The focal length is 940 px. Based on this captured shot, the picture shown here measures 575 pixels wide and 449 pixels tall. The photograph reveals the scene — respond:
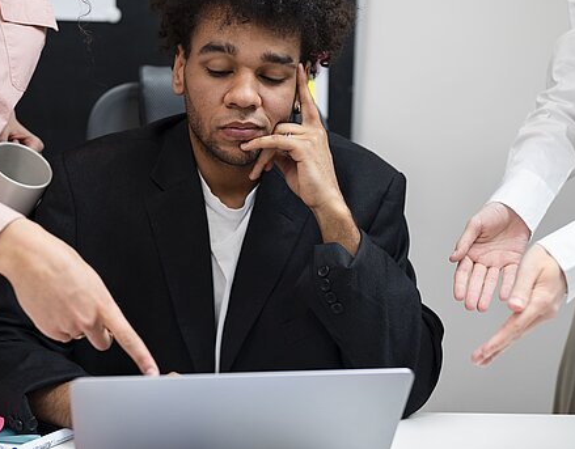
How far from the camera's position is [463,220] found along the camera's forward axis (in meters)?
2.61

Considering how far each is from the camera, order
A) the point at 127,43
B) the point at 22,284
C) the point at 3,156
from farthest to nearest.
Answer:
the point at 127,43, the point at 3,156, the point at 22,284

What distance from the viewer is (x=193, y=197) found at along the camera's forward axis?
1660 millimetres

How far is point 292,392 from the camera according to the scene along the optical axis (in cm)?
104

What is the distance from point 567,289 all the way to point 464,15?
133cm

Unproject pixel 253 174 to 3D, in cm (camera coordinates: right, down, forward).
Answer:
(-6, -9, 160)

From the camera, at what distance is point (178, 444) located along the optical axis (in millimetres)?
1069

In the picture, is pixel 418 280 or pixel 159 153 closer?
pixel 159 153

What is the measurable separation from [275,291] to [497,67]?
1211 mm

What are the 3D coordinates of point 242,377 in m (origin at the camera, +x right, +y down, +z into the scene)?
(-0.05, 0.17, 1.01)

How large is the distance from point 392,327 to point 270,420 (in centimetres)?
52

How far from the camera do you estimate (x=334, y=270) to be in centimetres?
147

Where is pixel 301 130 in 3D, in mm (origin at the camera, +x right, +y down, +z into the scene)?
(24, -160, 1591)

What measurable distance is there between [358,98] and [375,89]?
0.05m

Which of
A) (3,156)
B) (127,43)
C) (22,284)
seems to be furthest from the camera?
(127,43)

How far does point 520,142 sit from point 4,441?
1.08 m

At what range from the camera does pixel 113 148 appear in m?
1.73

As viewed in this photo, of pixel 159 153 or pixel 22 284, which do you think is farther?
pixel 159 153

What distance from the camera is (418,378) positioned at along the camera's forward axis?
156 centimetres

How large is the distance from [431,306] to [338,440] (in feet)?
5.28

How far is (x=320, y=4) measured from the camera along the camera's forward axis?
5.68ft

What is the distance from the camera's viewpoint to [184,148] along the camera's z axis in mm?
1709

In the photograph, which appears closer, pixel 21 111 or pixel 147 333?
pixel 147 333
